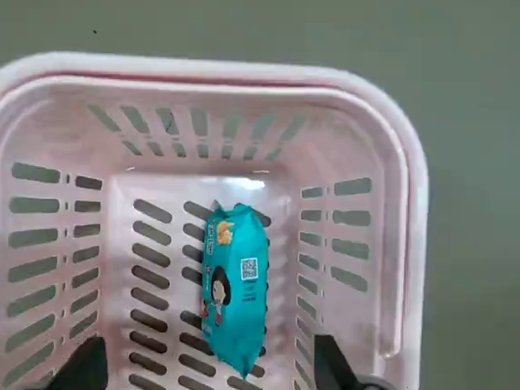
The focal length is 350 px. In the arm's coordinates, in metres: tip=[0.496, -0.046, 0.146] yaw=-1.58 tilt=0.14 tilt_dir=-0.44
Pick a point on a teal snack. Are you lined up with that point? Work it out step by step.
Teal snack: at (234, 286)
Going straight down, the gripper lands at: (214, 290)
Gap right in the image ≈ 0.014 m
Gap up in the image ≈ 0.006 m
Image right, in the arm's axes = (cos(yaw), sin(yaw)) = (cos(-1.58), sin(-1.58)) = (-0.009, -1.000)
Image up, in the arm's axes = (-sin(yaw), cos(yaw)) = (1.000, -0.009)
Move = gap right × image right + gap up × image up = 0.014 × (-0.009, -1.000) + 0.006 × (1.000, -0.009) = (0.006, -0.014) m
Goal = tip + move = (0.496, -0.046) + (0.006, -0.014) = (0.502, -0.060) m
Length of the move = √(0.006² + (-0.014)²) = 0.015 m
Lined up (within 0.02 m)? 0.015 < 0.02, so yes
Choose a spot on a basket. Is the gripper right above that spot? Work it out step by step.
Basket: at (187, 70)
Going straight down, the gripper lands at: (214, 290)
Gap right in the image ≈ -0.010 m
Gap up in the image ≈ 0.113 m
Image right, in the arm's axes = (cos(yaw), sin(yaw)) = (cos(-1.58), sin(-1.58)) = (-0.009, -1.000)
Image up, in the arm's axes = (-sin(yaw), cos(yaw)) = (1.000, -0.009)
Move = gap right × image right + gap up × image up = -0.010 × (-0.009, -1.000) + 0.113 × (1.000, -0.009) = (0.113, 0.009) m
Goal = tip + move = (0.496, -0.046) + (0.113, 0.009) = (0.609, -0.037) m
Length of the move = √(0.113² + 0.009²) = 0.113 m
Lined up (within 0.02 m)? 0.113 ≥ 0.02, so no
